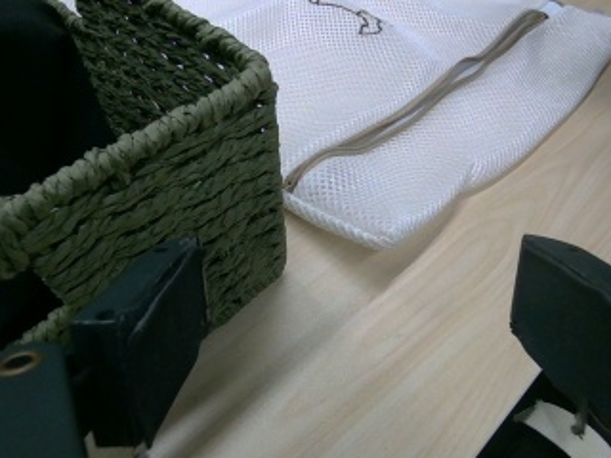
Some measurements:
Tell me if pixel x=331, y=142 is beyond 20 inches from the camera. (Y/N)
N
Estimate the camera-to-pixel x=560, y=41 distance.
Roughly 14.2 inches.
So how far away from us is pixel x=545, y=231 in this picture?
Somewhere near 9.8 inches.
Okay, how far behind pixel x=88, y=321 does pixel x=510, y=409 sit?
That's about 4.8 inches.
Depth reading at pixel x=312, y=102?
11.9 inches or so.
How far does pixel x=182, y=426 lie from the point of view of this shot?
It's roughly 7.0 inches from the lens.
